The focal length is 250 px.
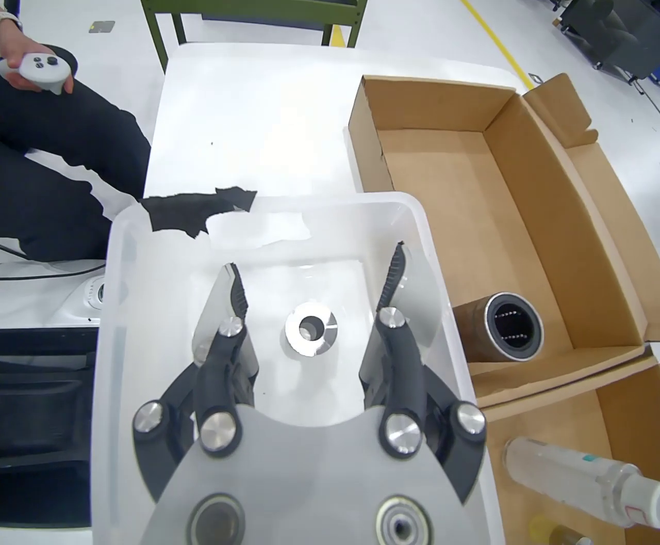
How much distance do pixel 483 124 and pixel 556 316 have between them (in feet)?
0.872

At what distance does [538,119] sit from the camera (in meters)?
0.284

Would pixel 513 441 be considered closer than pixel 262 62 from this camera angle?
Yes

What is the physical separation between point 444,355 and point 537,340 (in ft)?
0.302

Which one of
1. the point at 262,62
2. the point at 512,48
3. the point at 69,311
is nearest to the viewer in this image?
the point at 262,62

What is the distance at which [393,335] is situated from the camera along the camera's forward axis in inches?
3.24

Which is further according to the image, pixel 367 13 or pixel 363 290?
pixel 367 13

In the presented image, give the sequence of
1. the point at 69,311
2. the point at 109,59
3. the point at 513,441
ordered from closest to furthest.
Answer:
the point at 513,441 → the point at 69,311 → the point at 109,59

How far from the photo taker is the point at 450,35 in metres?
1.556

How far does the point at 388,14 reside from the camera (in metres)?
1.543

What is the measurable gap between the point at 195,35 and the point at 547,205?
172.2cm

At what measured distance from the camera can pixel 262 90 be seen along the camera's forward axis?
1.068ft

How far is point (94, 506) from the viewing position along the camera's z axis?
0.092m

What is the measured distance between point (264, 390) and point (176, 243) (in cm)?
13.7

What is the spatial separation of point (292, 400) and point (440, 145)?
0.350 meters

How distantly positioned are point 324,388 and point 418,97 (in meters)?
0.332

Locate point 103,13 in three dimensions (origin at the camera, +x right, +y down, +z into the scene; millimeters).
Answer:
(-1190, -1346, 1159)

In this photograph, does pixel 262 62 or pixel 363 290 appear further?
pixel 262 62

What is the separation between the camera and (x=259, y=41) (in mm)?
1269

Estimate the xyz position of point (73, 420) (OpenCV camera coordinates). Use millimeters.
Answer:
(-460, 296, 411)

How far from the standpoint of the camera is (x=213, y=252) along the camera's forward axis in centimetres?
20.3

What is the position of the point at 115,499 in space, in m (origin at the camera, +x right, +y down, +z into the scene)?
(-0.094, 0.109, 0.098)

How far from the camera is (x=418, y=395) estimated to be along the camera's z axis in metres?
0.065
